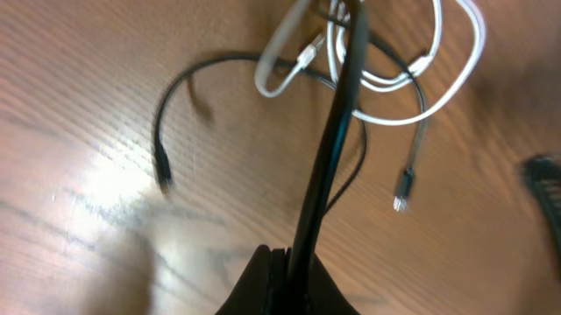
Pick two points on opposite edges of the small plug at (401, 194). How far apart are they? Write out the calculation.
Real size ≈ 4.8 cm
Endpoints: (397, 211), (409, 168)
Apparent size = √((409 - 397)² + (211 - 168)²) = 45 px
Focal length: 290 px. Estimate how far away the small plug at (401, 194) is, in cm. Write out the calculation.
Depth = focal length × real size / apparent size = 290 × 4.8 / 45 = 30.9 cm
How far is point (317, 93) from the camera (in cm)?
24.2
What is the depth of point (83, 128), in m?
0.208
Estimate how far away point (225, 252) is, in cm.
26.5
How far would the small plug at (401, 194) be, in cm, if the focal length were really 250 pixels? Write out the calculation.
Depth = focal length × real size / apparent size = 250 × 4.8 / 45 = 26.7 cm
